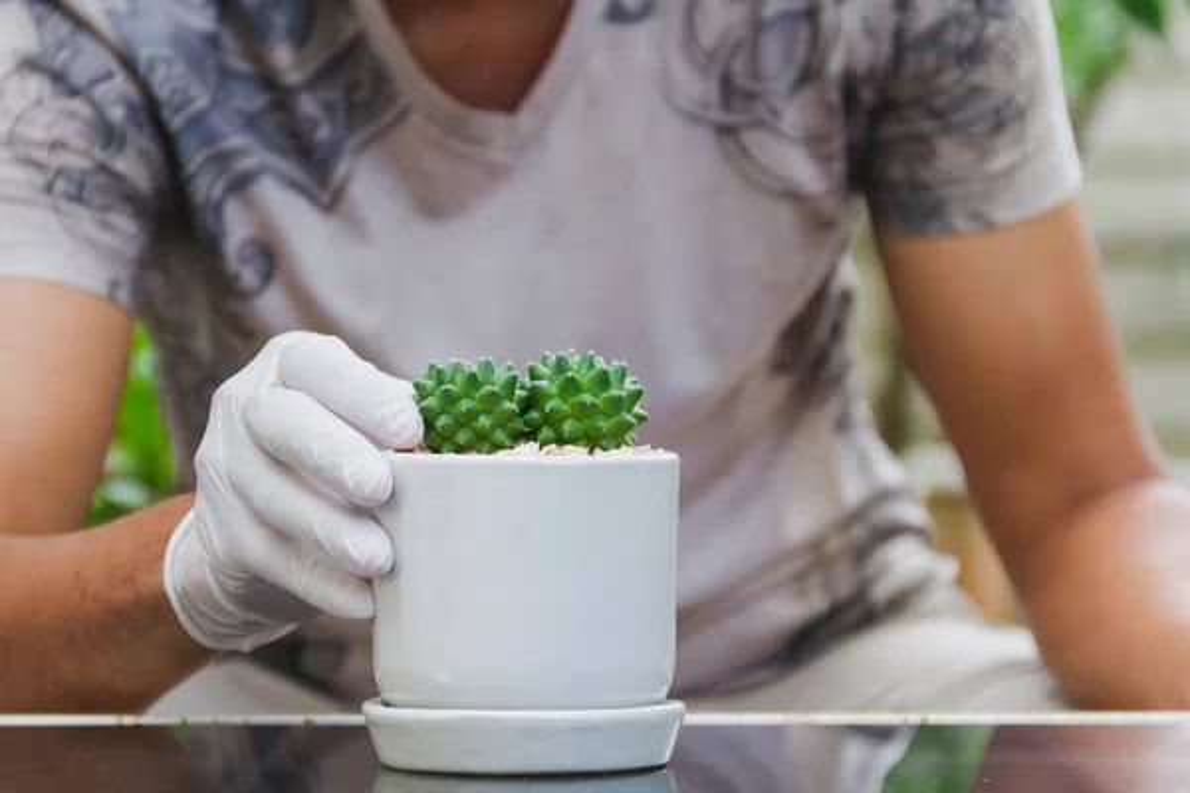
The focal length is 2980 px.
the spot at pixel column 127, row 579 → the white glove at pixel column 288, row 496 length ... 0.252 m.
proximity winner the white glove at pixel column 288, row 496 vs the spot at pixel column 127, row 579 ... The white glove at pixel column 288, row 496.
depth of the white saucer at pixel column 522, row 738 ... 0.952 m.
the white ceramic pot at pixel column 530, row 581 depth estimate ... 0.949 m.
depth to the spot at pixel column 522, row 44 ... 1.491 m.
line length the white saucer at pixel column 522, row 738 to the white ceramic pot at pixel column 530, row 581 ... 0.050 m.
